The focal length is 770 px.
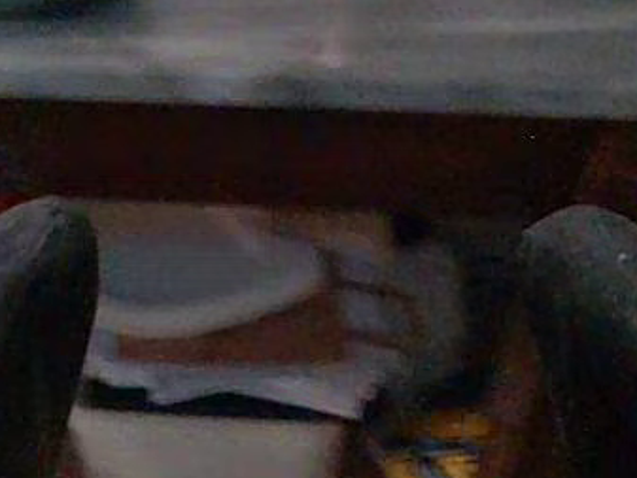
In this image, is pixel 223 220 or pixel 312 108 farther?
pixel 223 220

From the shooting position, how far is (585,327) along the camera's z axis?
8.6cm

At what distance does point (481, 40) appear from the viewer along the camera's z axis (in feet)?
1.140

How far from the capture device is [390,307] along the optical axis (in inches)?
32.14

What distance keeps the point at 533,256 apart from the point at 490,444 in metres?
0.452

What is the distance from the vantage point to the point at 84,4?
358mm

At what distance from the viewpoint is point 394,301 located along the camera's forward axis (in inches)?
32.50

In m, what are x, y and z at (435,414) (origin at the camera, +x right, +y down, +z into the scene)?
(0.121, 0.185, 0.833)

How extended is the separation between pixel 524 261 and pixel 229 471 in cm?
74.6

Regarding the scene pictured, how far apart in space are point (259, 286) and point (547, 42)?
0.481 meters

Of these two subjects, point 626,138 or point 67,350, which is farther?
point 626,138

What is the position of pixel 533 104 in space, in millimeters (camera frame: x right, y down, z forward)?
(87, -55, 317)

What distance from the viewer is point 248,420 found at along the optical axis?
73.4cm

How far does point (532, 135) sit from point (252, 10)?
0.144 metres

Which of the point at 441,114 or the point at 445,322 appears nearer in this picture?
the point at 441,114

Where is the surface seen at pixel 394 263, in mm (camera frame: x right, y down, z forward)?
(82, 27, 876)

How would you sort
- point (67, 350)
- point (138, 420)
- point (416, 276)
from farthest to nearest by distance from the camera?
point (416, 276), point (138, 420), point (67, 350)

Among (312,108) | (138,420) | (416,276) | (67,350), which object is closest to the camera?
(67,350)

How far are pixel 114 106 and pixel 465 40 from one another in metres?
0.159

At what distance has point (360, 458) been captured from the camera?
945 mm

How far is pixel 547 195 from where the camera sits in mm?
357

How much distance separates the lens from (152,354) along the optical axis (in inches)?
28.93

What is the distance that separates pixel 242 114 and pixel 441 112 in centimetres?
8.2
